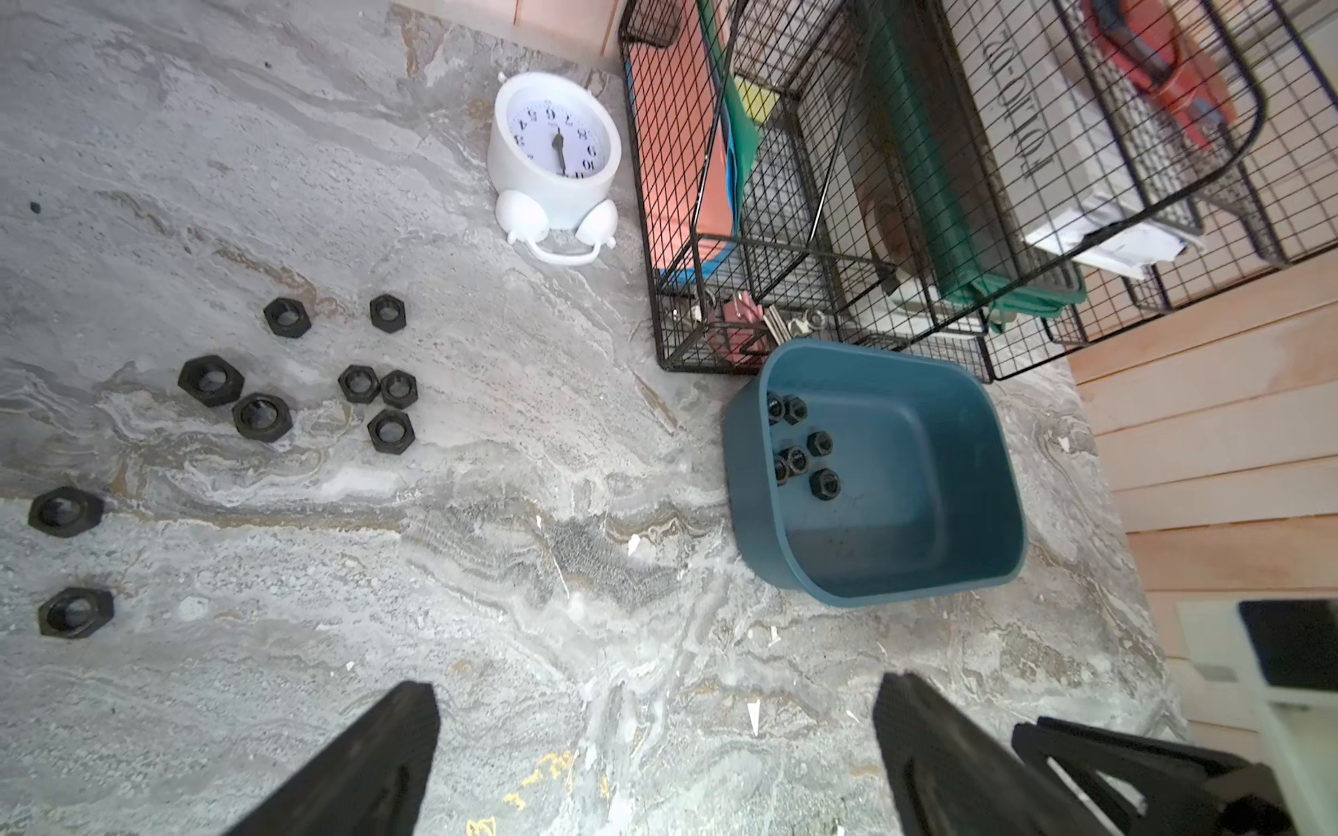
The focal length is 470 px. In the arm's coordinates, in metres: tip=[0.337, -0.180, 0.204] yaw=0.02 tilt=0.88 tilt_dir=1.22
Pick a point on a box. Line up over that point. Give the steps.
Box: pixel (904, 464)
Where the gripper would land: (519, 635)
Offset right in the picture ~ 0.318 m
Offset up in the picture ~ 0.121 m
Picture right, in the arm's axes = (cos(yaw), sin(yaw)) = (cos(0.02), sin(0.02)) = (1.000, 0.020)
Picture up, in the arm's axes = (-sin(yaw), cos(yaw)) = (-0.020, 1.000)
Move = offset right * picture right + offset up * picture up = 0.318 * (1.000, 0.020) + 0.121 * (-0.020, 1.000) = (0.316, 0.127) m
Goal = tip + move = (0.337, -0.180) + (0.316, 0.127) = (0.653, -0.053) m
Length of the move = sqrt(0.316**2 + 0.127**2) = 0.341 m
Lined up before the move (within 0.02 m)? 0.341 >= 0.02, so no
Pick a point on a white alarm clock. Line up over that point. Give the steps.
White alarm clock: pixel (555, 155)
Where the gripper would land: (519, 635)
Offset right in the picture ~ -0.006 m (as if seen from straight overhead; perspective puts the point's pixel right of the landing spot)
Offset up in the picture ~ 0.284 m
Picture right, in the arm's axes = (cos(yaw), sin(yaw)) = (cos(0.02), sin(0.02)) = (1.000, 0.020)
Picture up, in the arm's axes = (-sin(yaw), cos(yaw)) = (-0.020, 1.000)
Move = offset right * picture right + offset up * picture up = -0.006 * (1.000, 0.020) + 0.284 * (-0.020, 1.000) = (-0.012, 0.284) m
Goal = tip + move = (0.337, -0.180) + (-0.012, 0.284) = (0.325, 0.104) m
Length of the move = sqrt((-0.012)**2 + 0.284**2) = 0.284 m
Lined up before the move (within 0.02 m)? 0.284 >= 0.02, so no
